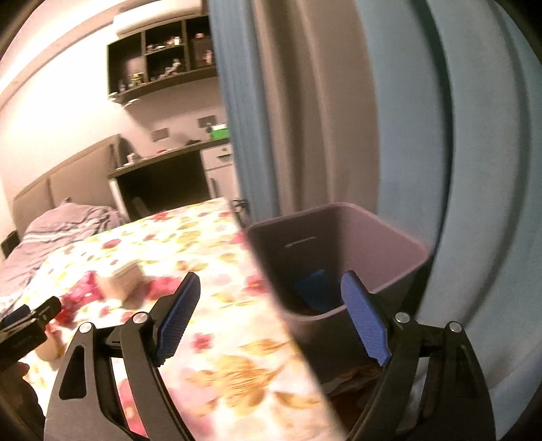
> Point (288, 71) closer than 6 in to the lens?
No
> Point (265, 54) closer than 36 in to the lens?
Yes
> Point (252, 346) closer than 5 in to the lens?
No
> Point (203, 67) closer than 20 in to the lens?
No
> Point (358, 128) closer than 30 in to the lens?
Yes
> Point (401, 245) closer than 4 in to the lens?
No
